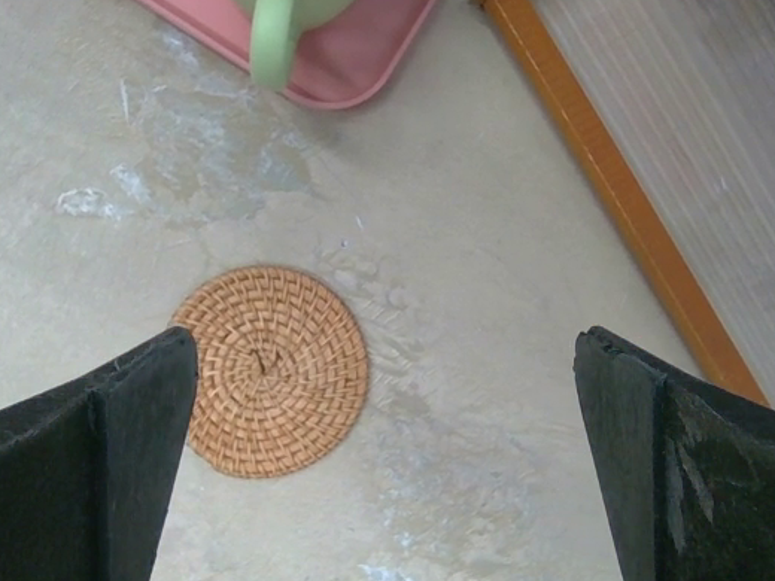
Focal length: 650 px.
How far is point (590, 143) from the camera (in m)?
0.32
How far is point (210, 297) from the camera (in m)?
0.30
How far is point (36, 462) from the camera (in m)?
0.08
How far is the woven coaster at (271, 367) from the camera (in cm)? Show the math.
Physical size ≈ 9.9 cm
Edges: (261, 265), (289, 472)
Size in pixels = √((289 − 261)² + (472 − 265)²) = 209 px
Depth = focal length × physical size ÷ size in pixels = 650 × 9.9 ÷ 209 = 30.8 cm
